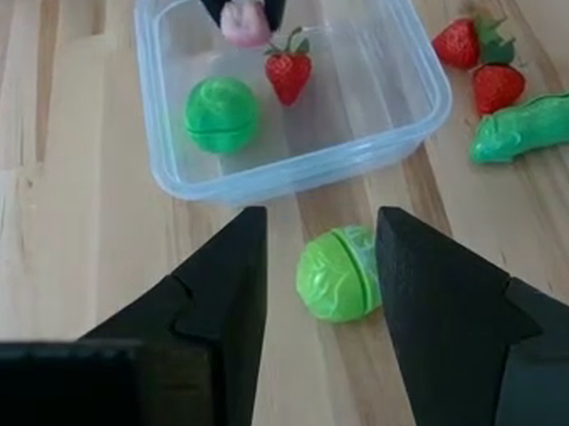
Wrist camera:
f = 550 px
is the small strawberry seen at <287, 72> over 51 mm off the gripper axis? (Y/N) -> N
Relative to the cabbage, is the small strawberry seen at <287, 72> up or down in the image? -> up
